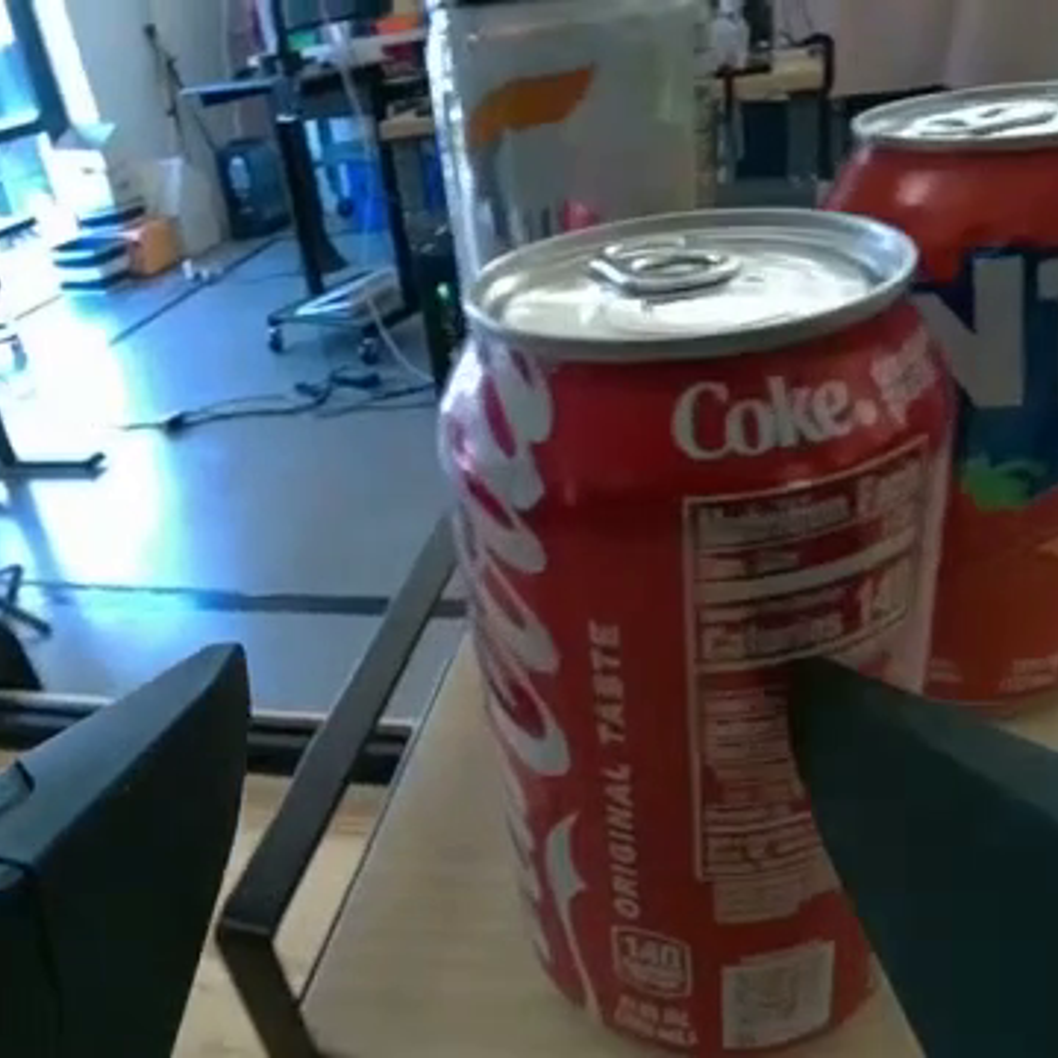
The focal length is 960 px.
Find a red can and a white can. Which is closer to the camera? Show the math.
Red can: pixel (700, 401), depth ≈ 10.4 cm
White can: pixel (568, 86), depth ≈ 17.6 cm
Depths: 10.4 < 17.6
Answer: red can
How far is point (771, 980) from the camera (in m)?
0.141
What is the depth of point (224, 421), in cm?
329.3
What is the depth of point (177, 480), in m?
2.941
